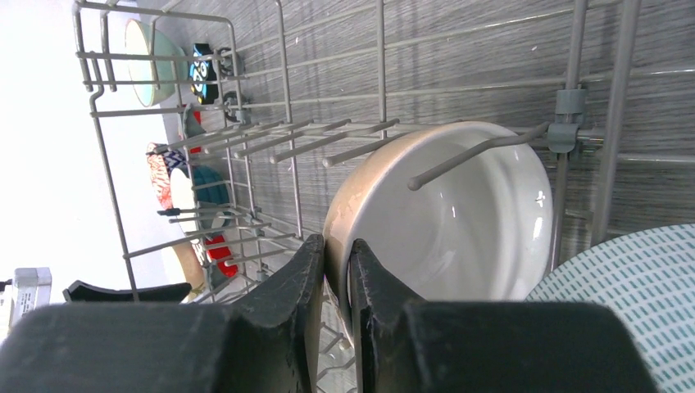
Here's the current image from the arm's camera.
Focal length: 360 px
From the viewpoint of this photo, the surface at (141, 70) is 21.4 inches away.
From the viewpoint of this photo, the surface at (473, 146) is 6.0 inches away.
From the viewpoint of this photo, the surface at (211, 287) is 21.3 inches away.
From the viewpoint of this photo, the surface at (266, 118) is 15.8 inches away.
From the viewpoint of this photo, the surface at (629, 118) is 6.4 inches away.
From the viewpoint of this photo, the surface at (178, 89) is 21.1 inches away.
